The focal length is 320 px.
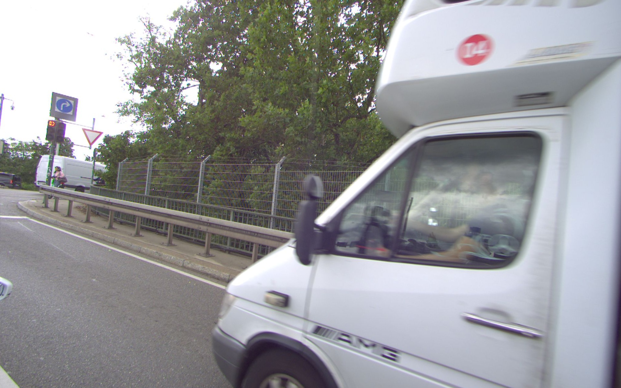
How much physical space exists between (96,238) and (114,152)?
11.1m

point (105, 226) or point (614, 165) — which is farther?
point (105, 226)

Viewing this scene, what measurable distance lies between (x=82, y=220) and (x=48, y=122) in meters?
6.59

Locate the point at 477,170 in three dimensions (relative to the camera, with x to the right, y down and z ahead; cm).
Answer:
(76, -14, 146)

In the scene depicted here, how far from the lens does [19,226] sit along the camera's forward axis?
324 inches

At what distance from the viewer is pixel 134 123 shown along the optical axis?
1953cm

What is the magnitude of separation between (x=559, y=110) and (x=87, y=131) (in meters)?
17.6

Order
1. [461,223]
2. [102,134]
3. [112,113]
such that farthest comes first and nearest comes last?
[112,113] > [102,134] > [461,223]

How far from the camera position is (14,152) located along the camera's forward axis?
46721 millimetres

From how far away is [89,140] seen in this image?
14609 millimetres

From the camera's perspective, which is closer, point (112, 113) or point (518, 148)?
point (518, 148)

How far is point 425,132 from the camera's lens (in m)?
1.94

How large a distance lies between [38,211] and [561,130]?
45.6 ft

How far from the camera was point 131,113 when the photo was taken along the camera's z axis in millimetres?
20514

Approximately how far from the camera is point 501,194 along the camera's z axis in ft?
5.09

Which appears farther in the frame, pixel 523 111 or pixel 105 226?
pixel 105 226

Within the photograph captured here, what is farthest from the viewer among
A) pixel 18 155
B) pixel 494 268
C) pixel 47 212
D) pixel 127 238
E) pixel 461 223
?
pixel 18 155

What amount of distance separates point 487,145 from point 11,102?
103 ft

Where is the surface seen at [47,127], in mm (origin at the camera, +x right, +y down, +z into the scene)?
(-11092, -3034, 13366)

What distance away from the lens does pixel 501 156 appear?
153 cm

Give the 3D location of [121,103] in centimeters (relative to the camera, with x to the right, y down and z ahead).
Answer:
(-1162, -583, 1946)

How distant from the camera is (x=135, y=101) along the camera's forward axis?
20.0 metres

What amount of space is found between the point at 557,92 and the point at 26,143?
63.7 metres
